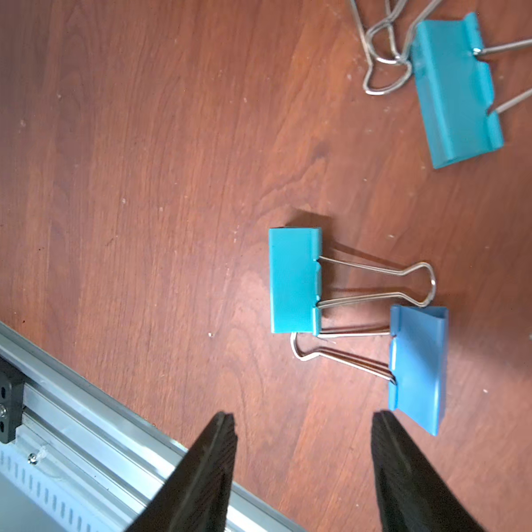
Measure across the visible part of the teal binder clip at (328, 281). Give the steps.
Actual span ≈ 8.0 cm
Edge pixels: (270, 281), (436, 281)
Apparent span = 436 − 270 = 166 px
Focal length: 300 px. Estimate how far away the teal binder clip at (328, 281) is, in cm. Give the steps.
Distance from the camera = focal length × actual span ÷ apparent span = 300 × 8.0 ÷ 166 = 14.5 cm
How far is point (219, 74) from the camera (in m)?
0.16
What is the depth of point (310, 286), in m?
0.15
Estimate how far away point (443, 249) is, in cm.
13.9
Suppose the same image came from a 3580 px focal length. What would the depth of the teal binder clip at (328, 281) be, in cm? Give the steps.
Distance from the camera = focal length × actual span ÷ apparent span = 3580 × 8.0 ÷ 166 = 172.5 cm
